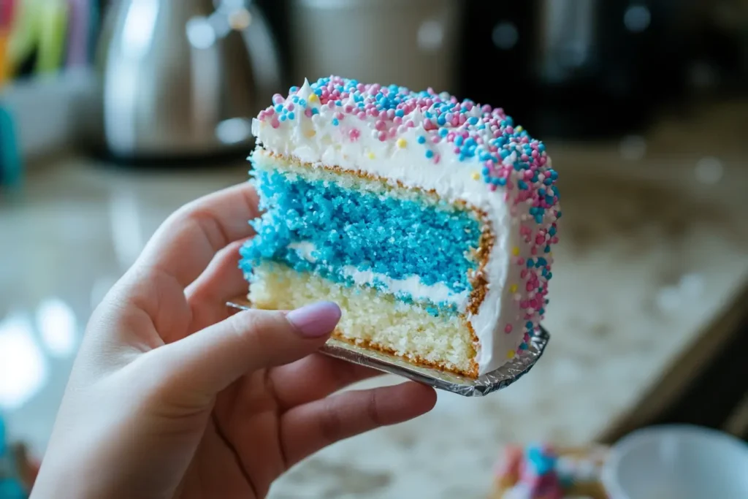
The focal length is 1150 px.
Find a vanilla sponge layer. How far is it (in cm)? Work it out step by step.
Position in the image: (370, 316)
Opposite edges: (251, 276), (473, 354)
Size in pixels = √((473 - 251)² + (354 - 276)²) = 235 px
True size ≈ 7.2 cm
Distance = focal length × true size / size in pixels = 1150 × 7.2 / 235 = 35.2 cm
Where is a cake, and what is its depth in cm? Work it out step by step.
Position in the image: (404, 220)
Opposite edges: (253, 134), (546, 301)
Size in pixels = √((546 - 253)² + (301 - 134)²) = 337 px
True size ≈ 9.9 cm
Distance = focal length × true size / size in pixels = 1150 × 9.9 / 337 = 33.8 cm
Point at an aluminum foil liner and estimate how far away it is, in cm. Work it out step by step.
Position in the image: (435, 374)
Opposite edges: (229, 305), (523, 374)
Size in pixels = √((523 - 229)² + (374 - 305)²) = 302 px
True size ≈ 8.8 cm
Distance = focal length × true size / size in pixels = 1150 × 8.8 / 302 = 33.5 cm
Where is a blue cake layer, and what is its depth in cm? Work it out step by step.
Position in the image: (362, 233)
Opposite edges: (252, 222), (476, 247)
Size in pixels = √((476 - 252)² + (247 - 222)²) = 225 px
True size ≈ 6.8 cm
Distance = focal length × true size / size in pixels = 1150 × 6.8 / 225 = 34.8 cm
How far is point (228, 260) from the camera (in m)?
0.379
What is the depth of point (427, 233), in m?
0.333
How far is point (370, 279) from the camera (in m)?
0.351
